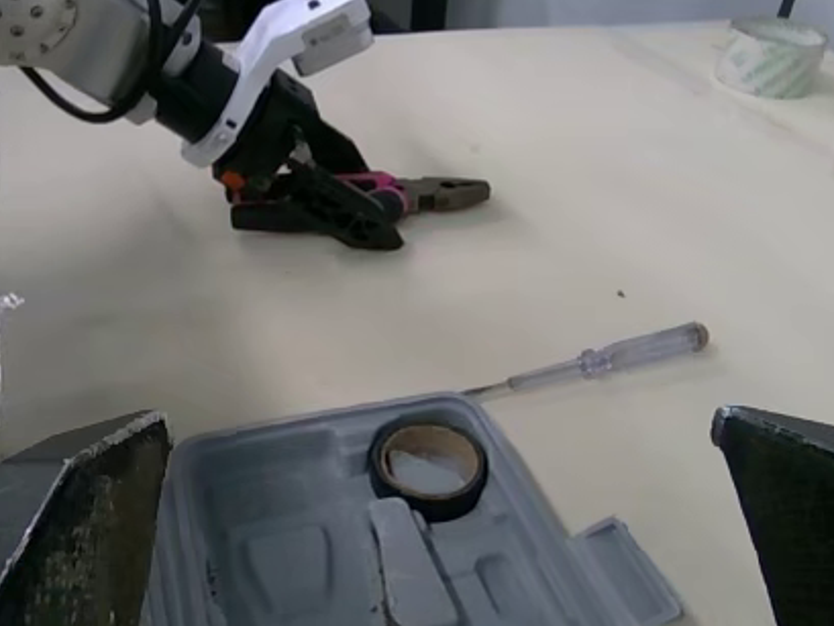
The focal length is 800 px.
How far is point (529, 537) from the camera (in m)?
0.27
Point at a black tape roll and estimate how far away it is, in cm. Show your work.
Pixel: (441, 449)
Edges: (374, 441), (483, 493)
Apparent size = sqrt((483 - 374)**2 + (493 - 441)**2) = 121 px
Real size ~ 4.4 cm
Distance = focal length * real size / apparent size = 800 * 4.4 / 121 = 29.1 cm
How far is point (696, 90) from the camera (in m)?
0.65
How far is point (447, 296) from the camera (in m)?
0.39
